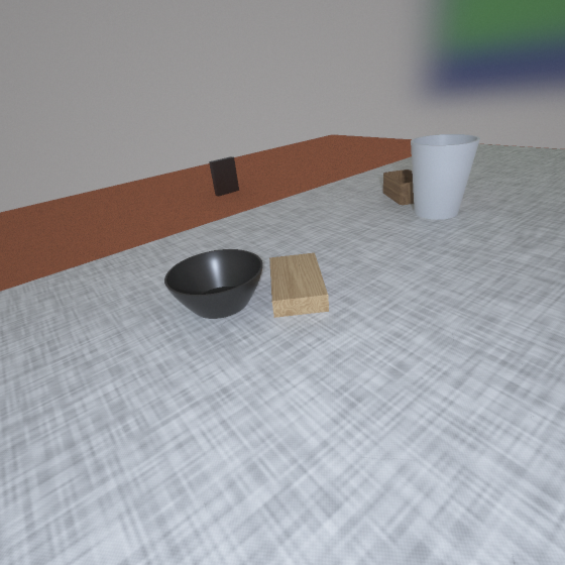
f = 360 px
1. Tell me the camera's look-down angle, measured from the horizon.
~30°
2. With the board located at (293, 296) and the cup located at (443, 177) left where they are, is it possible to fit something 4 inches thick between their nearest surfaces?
yes
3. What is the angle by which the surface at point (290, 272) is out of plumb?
~90°
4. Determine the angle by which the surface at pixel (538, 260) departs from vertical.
~90°
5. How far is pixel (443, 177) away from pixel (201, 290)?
~13 inches
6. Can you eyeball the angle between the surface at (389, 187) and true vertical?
~0°
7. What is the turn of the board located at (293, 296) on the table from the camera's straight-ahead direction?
~0°
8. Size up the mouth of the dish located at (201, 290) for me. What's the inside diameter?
~4 inches
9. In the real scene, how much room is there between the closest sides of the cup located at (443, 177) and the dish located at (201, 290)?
~11 inches
